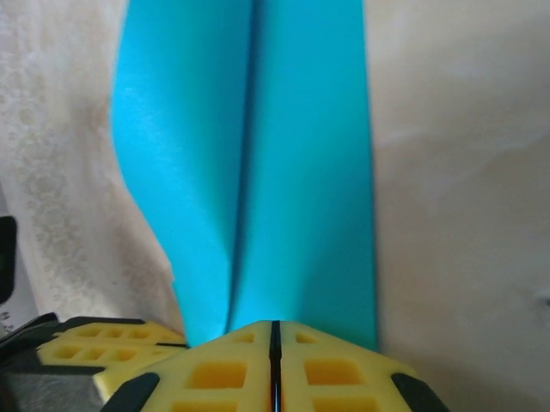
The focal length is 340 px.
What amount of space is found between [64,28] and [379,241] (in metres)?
0.202

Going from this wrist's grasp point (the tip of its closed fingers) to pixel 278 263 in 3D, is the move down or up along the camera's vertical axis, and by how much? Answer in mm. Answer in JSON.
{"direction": "up", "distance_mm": 20}

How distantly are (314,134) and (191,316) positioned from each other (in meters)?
0.091

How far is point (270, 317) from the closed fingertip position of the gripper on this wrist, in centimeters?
1.1

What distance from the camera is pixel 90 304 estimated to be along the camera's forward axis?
0.286 m

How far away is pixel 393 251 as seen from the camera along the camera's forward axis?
0.074 meters

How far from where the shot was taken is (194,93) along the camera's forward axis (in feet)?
0.296

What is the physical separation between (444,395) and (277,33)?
0.091 meters

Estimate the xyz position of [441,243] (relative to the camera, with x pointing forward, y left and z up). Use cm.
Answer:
(6.6, -3.3, -0.7)

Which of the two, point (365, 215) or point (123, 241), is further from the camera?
point (123, 241)

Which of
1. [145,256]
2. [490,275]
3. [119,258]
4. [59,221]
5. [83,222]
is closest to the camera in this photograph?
[490,275]

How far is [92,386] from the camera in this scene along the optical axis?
126 mm

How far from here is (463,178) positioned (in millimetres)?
61

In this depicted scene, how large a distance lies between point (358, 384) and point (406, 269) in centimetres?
2.6

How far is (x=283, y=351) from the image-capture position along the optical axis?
0.072 metres

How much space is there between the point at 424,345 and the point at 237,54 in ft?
0.270

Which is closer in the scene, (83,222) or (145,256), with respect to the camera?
(145,256)

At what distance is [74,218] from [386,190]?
0.258 m

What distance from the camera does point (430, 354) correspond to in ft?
0.241

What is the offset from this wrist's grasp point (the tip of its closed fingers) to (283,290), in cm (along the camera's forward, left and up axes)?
(0.3, -0.2, 1.2)

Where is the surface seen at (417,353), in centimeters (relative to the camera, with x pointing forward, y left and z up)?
(7.6, -3.2, -3.2)

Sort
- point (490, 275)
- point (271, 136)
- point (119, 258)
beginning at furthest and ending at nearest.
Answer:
point (119, 258)
point (271, 136)
point (490, 275)

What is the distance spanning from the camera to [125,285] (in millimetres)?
208

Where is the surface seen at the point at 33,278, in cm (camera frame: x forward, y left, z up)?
(51.9, 37.6, -10.7)

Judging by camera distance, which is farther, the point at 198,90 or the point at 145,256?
the point at 145,256

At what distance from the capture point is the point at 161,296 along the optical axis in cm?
17.1

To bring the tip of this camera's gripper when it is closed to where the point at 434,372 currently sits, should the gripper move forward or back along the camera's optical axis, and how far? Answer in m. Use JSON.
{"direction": "back", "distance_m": 0.020}
